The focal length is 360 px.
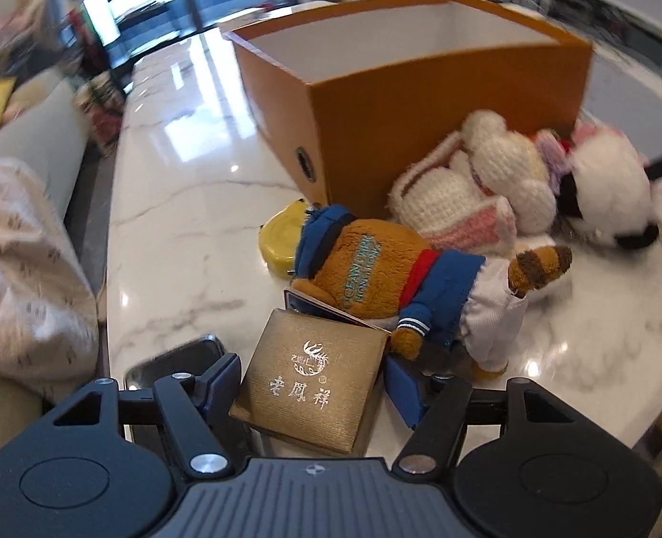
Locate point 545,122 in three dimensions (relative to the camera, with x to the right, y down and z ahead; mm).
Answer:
(195, -133, 260)

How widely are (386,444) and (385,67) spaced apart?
0.639ft

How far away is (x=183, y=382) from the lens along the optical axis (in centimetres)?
9.4

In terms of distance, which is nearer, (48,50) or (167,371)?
(167,371)

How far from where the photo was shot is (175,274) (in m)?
0.252

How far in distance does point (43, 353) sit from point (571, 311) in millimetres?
699

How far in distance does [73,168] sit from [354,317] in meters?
1.200

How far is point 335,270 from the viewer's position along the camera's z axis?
169 mm

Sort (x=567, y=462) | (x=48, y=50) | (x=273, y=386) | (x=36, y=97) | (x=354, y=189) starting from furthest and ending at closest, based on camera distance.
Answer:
(x=48, y=50) → (x=36, y=97) → (x=354, y=189) → (x=273, y=386) → (x=567, y=462)

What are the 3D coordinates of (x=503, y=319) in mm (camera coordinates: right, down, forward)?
(75, 22, 141)

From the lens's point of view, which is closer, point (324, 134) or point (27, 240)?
point (324, 134)

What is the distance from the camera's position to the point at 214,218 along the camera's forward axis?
0.931ft

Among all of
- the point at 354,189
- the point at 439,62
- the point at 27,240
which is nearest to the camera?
the point at 439,62

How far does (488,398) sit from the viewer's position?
0.090 m

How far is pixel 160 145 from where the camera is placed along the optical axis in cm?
38.6

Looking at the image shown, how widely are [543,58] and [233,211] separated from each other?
0.285 m

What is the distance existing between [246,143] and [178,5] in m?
2.691

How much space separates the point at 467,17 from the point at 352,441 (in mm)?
458

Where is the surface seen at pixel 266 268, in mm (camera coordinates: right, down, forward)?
(-45, -1, 244)

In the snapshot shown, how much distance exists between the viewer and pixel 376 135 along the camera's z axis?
0.195 meters

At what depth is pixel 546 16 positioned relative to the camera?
948 mm

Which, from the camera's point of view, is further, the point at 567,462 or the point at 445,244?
the point at 445,244

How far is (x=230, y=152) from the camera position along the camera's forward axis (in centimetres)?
34.3
